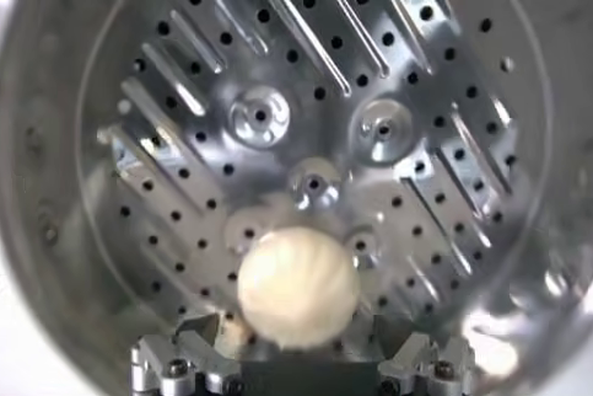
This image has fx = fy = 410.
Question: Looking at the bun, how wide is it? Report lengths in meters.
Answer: 0.072 m

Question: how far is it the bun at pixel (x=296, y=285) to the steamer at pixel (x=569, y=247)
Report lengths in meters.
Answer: 0.150 m

